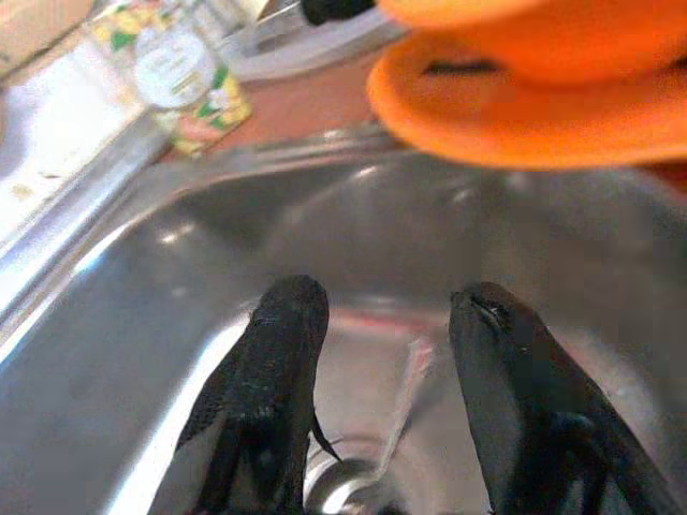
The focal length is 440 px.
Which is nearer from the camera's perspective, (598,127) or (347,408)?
(598,127)

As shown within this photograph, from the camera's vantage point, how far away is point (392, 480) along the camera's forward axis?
0.290 meters

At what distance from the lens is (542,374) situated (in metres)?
0.066

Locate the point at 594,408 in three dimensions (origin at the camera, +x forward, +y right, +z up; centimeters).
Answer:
(6.1, 3.5, -2.1)

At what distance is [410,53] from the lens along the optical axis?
237mm

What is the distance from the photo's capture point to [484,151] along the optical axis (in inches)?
6.39

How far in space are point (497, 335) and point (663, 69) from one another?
0.131 meters

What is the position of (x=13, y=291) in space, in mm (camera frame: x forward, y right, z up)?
(328, -255, -25)

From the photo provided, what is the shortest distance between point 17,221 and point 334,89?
28.5 centimetres

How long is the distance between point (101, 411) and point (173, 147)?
0.745 feet

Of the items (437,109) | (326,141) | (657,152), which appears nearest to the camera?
(657,152)

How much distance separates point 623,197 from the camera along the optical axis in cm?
16.5

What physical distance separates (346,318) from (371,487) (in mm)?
132

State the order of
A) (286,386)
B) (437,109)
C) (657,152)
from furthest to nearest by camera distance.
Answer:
1. (437,109)
2. (657,152)
3. (286,386)

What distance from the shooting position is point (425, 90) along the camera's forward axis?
8.46 inches

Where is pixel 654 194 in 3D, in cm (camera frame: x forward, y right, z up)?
(15.4, 11.0, 2.3)

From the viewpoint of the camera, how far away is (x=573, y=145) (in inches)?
5.66

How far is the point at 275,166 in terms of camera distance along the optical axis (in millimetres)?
293

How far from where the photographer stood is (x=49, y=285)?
31.7cm

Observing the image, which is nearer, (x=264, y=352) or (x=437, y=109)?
(x=264, y=352)

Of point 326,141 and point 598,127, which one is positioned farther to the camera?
point 326,141

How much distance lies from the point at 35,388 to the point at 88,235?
0.120 meters

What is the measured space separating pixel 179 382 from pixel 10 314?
136mm
